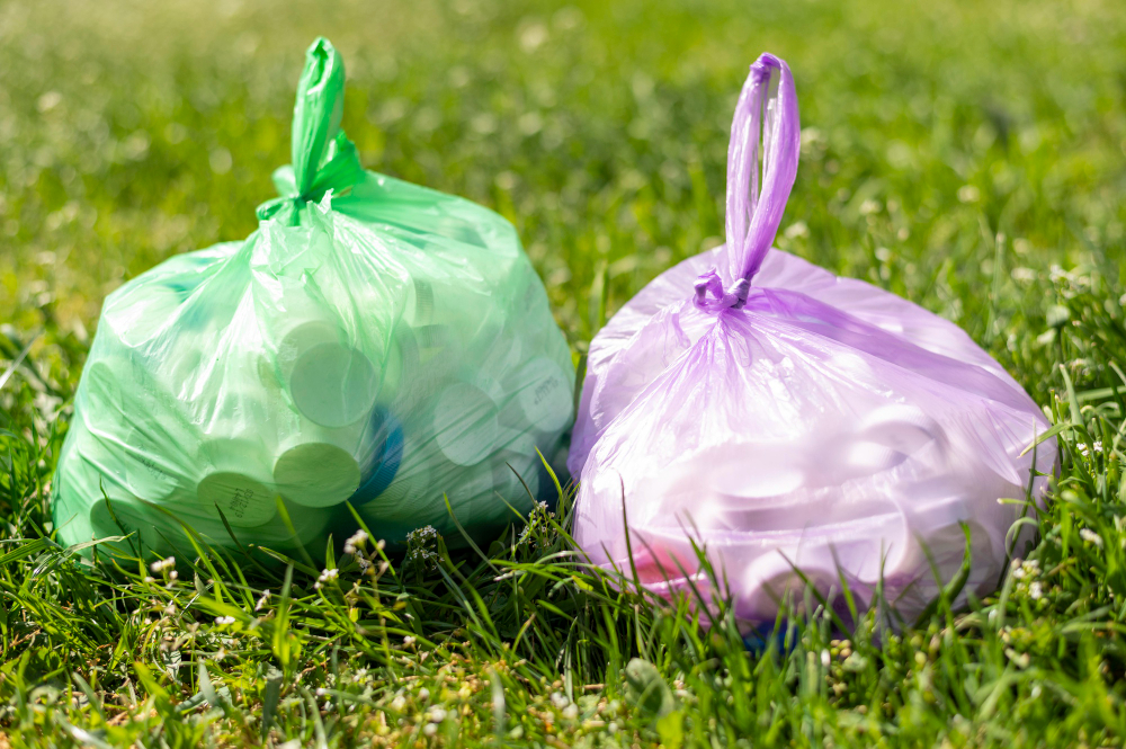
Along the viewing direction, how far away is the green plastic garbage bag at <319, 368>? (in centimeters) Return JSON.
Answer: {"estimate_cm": 68.1}
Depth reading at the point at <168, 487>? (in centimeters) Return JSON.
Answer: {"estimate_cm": 70.0}
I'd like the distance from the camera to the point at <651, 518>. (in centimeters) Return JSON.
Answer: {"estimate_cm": 66.2}
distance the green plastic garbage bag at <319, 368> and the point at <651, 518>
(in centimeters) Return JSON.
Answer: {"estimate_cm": 17.4}
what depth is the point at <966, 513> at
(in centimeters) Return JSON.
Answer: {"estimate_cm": 64.3}
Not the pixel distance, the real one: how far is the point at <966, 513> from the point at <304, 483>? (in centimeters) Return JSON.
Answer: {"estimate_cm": 31.1}
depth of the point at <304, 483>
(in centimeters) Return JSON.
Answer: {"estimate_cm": 68.7}
